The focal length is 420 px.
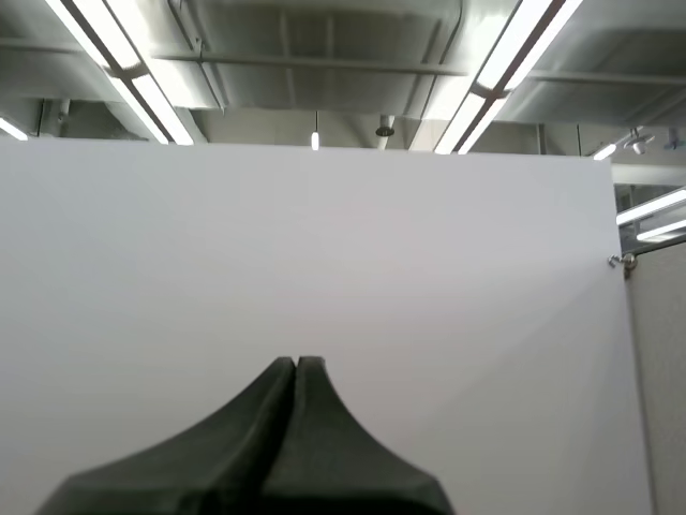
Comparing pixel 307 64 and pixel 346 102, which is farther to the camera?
pixel 346 102

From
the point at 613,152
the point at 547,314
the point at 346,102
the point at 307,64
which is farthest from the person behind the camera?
the point at 613,152

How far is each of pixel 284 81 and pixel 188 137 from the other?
848mm

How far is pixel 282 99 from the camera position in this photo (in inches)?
103.60

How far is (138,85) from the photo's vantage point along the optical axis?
7.223ft

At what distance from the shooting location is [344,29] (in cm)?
203.7

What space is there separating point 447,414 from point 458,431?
0.03 m

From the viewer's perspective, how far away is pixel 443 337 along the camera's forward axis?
0.55 meters

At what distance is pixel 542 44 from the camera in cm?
181.9

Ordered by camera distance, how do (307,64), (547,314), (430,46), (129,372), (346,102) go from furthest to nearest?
(346,102)
(307,64)
(430,46)
(547,314)
(129,372)

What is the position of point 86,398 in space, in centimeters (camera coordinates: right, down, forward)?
(-32.4, 17.1, 51.4)

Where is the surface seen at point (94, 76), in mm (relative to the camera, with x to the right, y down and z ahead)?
(-1488, -1098, 2439)

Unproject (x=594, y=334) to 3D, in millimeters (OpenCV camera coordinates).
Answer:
(339, 99, 561)

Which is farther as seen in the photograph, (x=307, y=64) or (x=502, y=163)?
(x=307, y=64)

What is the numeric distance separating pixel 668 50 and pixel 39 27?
3.23 metres

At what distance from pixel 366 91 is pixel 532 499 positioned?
2418 millimetres

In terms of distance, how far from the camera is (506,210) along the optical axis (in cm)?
58.6

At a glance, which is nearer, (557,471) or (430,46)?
(557,471)

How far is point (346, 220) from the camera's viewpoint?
1.874ft

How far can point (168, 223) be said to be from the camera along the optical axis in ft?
1.84

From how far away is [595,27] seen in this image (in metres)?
1.98

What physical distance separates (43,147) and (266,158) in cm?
31.0

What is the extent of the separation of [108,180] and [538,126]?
181.65 inches
